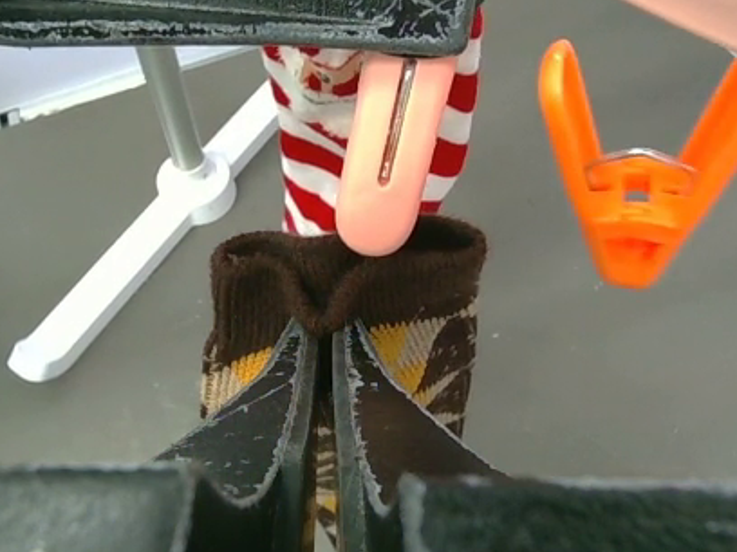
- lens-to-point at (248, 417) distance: 3.6 inches
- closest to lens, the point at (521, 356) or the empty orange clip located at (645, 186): The empty orange clip located at (645, 186)
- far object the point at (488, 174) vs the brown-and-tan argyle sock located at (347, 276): The point at (488, 174)
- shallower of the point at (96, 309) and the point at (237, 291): The point at (237, 291)
